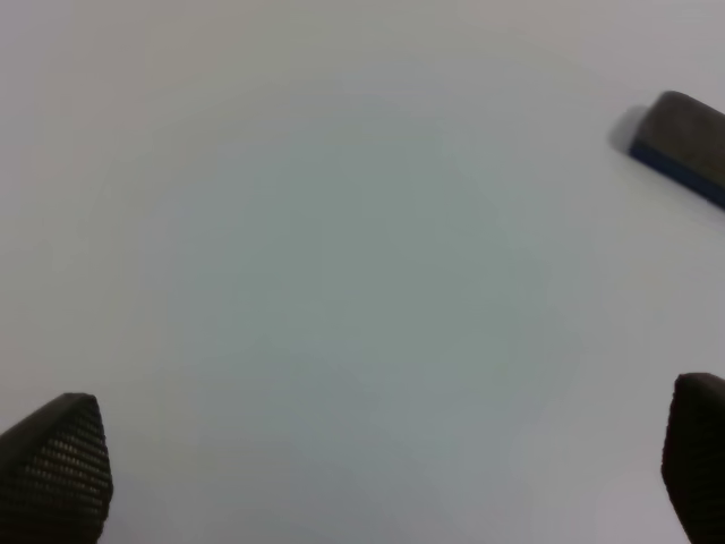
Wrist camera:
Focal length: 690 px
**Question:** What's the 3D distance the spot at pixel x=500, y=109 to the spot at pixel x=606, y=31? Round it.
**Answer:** ~5 inches

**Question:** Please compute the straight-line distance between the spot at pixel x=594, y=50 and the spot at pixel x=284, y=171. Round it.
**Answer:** I'd say 11 inches.

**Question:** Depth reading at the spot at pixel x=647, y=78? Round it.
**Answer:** The depth is 21 inches.

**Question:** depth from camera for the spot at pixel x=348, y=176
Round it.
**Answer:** Around 18 inches.

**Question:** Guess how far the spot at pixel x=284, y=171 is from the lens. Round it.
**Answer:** Maybe 18 inches.

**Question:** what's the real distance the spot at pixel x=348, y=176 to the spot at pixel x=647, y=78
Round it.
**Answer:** They're about 10 inches apart.

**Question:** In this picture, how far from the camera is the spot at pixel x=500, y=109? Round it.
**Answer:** I'd estimate 20 inches.

